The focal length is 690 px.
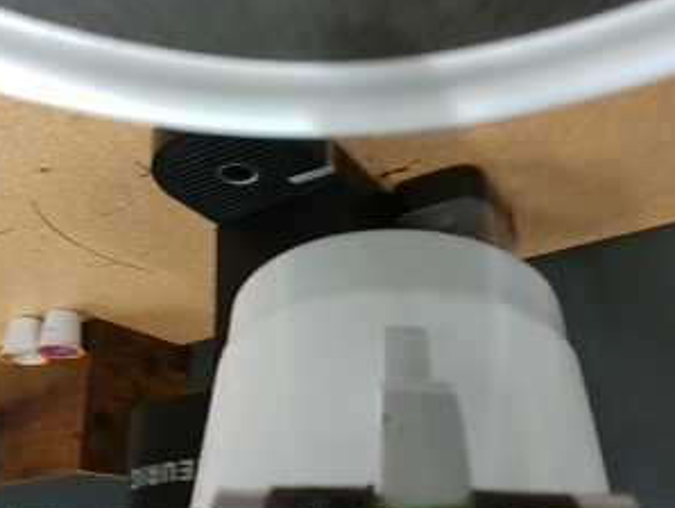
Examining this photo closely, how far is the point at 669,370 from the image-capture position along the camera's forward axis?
61.1 cm

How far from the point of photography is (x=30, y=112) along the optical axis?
464 millimetres

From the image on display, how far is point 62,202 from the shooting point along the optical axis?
1.873 feet

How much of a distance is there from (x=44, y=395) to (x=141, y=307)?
6.15 inches

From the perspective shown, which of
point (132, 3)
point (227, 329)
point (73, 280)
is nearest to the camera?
point (132, 3)

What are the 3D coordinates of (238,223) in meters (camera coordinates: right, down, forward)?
(-0.077, -0.024, 0.540)

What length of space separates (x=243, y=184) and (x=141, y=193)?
0.366 ft

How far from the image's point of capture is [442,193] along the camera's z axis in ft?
1.761

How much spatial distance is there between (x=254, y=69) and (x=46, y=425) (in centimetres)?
73.7

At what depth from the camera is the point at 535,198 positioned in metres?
0.594

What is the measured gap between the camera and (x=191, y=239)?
2.101 feet

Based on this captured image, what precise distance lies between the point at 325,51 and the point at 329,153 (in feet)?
1.080

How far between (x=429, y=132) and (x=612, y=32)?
13.73 inches

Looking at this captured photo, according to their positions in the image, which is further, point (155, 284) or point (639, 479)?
point (155, 284)

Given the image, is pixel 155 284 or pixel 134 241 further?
pixel 155 284

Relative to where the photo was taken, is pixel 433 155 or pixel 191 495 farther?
pixel 433 155

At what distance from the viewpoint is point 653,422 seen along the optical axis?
0.602m

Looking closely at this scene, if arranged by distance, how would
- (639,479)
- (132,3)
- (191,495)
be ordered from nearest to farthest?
(132,3) → (191,495) → (639,479)

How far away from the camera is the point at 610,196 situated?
59.4 centimetres

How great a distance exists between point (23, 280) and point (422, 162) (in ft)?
1.412

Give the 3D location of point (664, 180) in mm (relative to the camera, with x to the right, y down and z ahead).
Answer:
(271, -61, 575)

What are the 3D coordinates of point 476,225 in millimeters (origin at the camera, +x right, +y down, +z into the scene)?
(107, -22, 530)

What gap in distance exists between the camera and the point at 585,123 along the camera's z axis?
49.7cm
